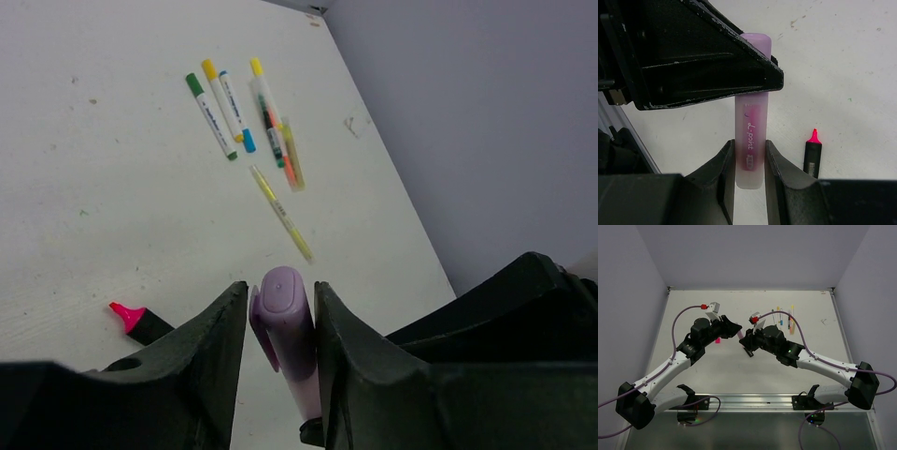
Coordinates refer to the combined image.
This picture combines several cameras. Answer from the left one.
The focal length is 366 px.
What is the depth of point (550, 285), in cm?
14.5
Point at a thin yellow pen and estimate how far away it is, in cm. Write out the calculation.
Position in the image: (280, 214)
Edges: (251, 165), (311, 261)
Size in the image = √((311 - 251)² + (261 - 165)²) = 113 px
Physical size ≈ 15.0 cm
Distance = focal length × physical size / size in the image = 366 × 15.0 / 113 = 48.6 cm
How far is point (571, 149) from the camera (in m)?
0.596
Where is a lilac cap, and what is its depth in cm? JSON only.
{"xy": [283, 300], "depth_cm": 12.5}
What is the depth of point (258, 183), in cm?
48.4
